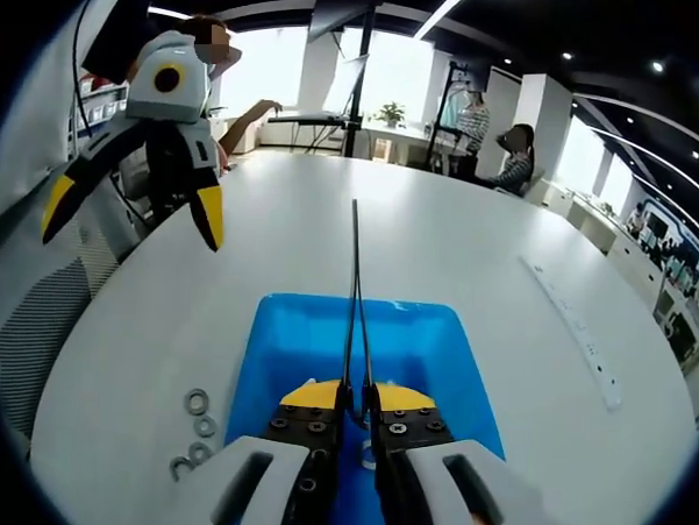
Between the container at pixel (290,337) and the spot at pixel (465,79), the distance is 2023 mm.
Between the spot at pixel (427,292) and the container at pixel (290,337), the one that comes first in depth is the container at pixel (290,337).
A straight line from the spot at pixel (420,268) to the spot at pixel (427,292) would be 41 mm long.
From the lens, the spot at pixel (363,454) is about 109 mm away.
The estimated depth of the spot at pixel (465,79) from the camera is 1295 mm.
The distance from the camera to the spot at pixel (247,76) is 3024 mm.
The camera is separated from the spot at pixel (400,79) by 3141 mm.
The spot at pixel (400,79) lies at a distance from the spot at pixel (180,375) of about 4401 mm.
